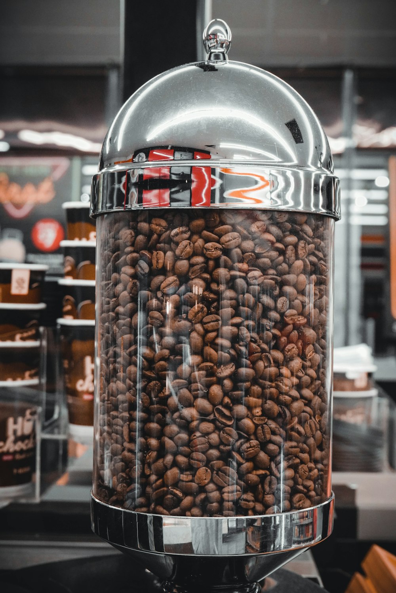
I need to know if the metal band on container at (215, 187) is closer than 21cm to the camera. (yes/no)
no

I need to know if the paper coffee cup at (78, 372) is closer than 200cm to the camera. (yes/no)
yes

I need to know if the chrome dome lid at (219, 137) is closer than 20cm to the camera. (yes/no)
no

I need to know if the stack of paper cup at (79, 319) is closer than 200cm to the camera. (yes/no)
yes

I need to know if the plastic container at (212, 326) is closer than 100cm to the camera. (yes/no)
yes

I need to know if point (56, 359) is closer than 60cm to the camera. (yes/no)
no

